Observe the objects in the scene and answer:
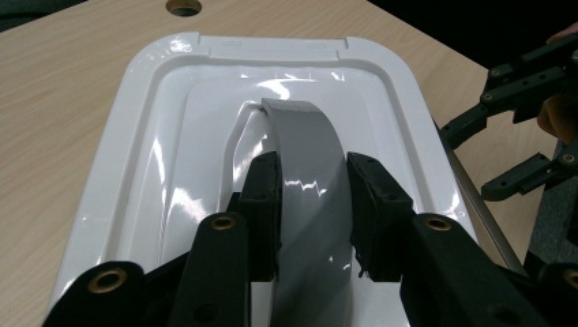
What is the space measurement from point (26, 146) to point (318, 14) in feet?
1.342

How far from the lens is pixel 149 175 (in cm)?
13.5

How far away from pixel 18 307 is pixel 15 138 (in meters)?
0.155

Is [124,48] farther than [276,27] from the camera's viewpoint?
No

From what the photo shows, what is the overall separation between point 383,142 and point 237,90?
0.086 m

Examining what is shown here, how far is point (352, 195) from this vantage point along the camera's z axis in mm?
93

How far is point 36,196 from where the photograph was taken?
0.818 ft

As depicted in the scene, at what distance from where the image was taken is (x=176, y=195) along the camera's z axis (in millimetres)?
134

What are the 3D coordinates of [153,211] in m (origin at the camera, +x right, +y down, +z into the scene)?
(-0.057, 0.021, 0.126)

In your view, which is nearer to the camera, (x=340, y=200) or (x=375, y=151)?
(x=340, y=200)

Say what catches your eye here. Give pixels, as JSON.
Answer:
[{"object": "grey handle", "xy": [311, 184]}]

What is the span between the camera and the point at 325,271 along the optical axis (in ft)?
0.283

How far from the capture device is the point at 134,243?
0.112 meters

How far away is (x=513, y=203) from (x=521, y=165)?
7.57 inches

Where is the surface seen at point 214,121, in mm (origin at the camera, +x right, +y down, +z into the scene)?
(-40, -22, 161)

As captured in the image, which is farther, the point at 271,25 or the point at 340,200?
the point at 271,25

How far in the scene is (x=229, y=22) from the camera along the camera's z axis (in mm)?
414

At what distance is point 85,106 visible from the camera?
30.4 centimetres
